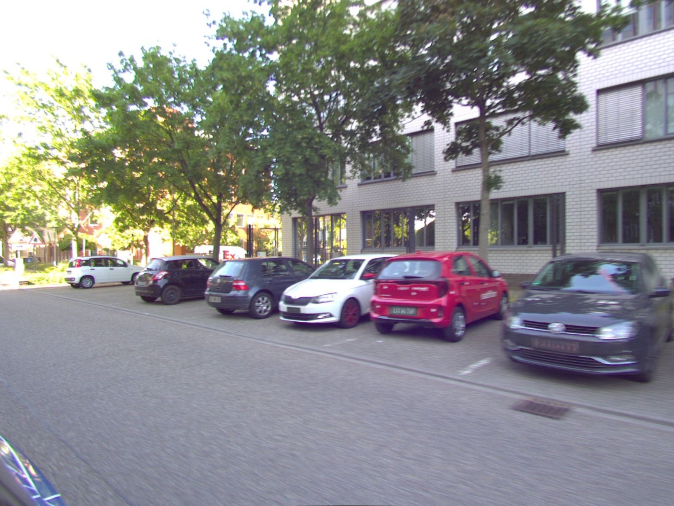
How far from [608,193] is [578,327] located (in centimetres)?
1275

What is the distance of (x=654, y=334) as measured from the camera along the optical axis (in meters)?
4.48

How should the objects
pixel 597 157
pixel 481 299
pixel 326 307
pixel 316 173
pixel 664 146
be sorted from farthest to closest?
pixel 597 157 > pixel 664 146 > pixel 316 173 > pixel 326 307 > pixel 481 299

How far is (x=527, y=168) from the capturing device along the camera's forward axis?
16.4 m

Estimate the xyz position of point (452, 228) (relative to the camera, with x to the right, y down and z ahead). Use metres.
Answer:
(5.21, -1.08, 18.72)

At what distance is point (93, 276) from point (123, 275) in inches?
52.1

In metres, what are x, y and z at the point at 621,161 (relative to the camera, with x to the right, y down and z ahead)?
(9.89, -3.09, 14.26)

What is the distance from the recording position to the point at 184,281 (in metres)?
13.5

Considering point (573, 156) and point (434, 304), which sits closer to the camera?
point (434, 304)

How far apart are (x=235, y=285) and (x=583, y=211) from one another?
1271cm

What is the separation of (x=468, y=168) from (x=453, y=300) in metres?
13.1

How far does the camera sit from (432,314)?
6690 millimetres

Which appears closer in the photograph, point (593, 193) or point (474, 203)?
point (593, 193)

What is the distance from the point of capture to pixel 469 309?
7138mm

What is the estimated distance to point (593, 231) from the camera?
48.7ft

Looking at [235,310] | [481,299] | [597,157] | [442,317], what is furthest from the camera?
[597,157]

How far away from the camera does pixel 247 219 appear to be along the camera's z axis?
62.0 metres

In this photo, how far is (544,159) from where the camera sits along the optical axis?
1598 centimetres

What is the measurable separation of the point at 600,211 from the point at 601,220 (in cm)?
33

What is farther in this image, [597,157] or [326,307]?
[597,157]

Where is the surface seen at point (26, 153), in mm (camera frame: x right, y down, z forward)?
(-15480, -4834, 21536)

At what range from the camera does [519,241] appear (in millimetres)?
20492

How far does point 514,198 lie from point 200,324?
12958 mm
